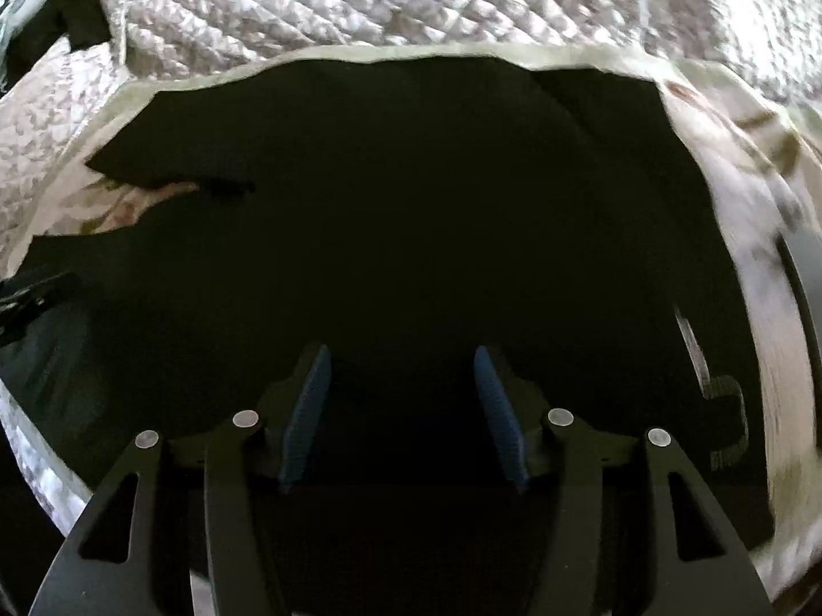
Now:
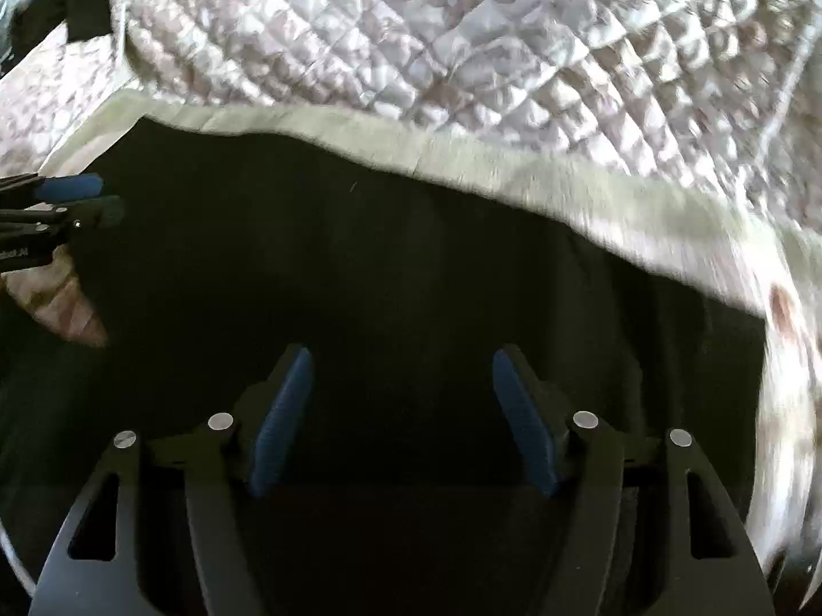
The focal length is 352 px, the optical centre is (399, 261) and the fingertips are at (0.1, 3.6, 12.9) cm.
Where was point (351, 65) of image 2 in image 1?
[329, 18]
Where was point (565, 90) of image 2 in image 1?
[482, 4]
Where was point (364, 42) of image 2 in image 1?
[337, 1]
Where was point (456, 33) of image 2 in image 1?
out of view
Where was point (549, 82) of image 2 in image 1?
[470, 1]
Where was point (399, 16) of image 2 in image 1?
out of view
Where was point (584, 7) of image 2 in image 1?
out of view
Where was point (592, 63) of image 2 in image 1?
out of view
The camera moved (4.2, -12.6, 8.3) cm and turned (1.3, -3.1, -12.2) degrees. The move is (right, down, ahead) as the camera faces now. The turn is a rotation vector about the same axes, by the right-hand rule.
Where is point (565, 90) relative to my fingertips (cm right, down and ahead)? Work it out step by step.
Match in image 1: (482, 4)
Lens distortion: too large to triangulate
Estimated depth: about 23.6 cm
Right of the camera: about 13.3 cm
Down from the camera: about -13.8 cm
Offset = (right, down, depth) - fingertips = (13.3, -13.8, 23.6) - (0.1, 3.6, 12.9) = (13.2, -17.4, 10.7) cm
Between the fingers? no
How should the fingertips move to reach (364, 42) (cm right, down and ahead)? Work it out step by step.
Match in image 1: (337, 1)
Lens distortion: too large to triangulate
Estimated depth: about 26.4 cm
Right of the camera: about -3.1 cm
Down from the camera: about -19.2 cm
Offset = (right, down, depth) - fingertips = (-3.1, -19.2, 26.4) - (0.1, 3.6, 12.9) = (-3.2, -22.8, 13.5) cm
Between the fingers? no
